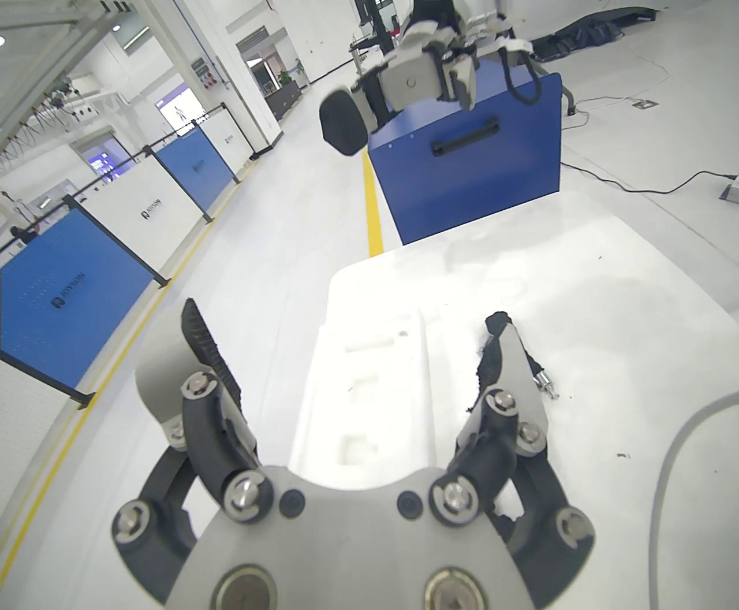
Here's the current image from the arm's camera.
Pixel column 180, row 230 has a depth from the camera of 3.6 m.
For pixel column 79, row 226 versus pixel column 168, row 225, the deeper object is pixel column 168, row 225.
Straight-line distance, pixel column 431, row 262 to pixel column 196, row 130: 5.3 m.
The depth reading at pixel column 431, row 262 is 0.6 m.
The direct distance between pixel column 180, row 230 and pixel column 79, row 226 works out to 1.2 m.
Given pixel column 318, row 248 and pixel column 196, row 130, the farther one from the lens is pixel column 196, row 130.
